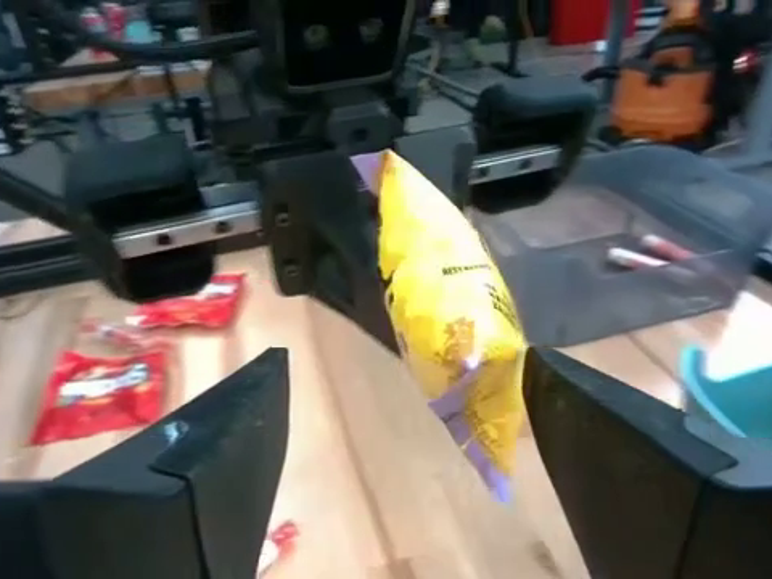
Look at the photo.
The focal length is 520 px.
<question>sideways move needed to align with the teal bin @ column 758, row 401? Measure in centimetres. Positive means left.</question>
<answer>-19.2</answer>
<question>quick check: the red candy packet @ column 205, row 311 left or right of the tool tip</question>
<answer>left</answer>
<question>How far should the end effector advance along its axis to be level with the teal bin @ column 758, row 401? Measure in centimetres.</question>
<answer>13.8</answer>
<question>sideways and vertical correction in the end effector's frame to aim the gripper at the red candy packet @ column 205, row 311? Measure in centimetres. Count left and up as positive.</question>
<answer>[14.9, -11.4]</answer>
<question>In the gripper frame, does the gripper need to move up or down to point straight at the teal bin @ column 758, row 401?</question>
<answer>down</answer>
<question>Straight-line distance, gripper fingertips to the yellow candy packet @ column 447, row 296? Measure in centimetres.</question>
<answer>1.9</answer>
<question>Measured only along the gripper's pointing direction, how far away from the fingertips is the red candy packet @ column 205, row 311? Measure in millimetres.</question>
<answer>297</answer>
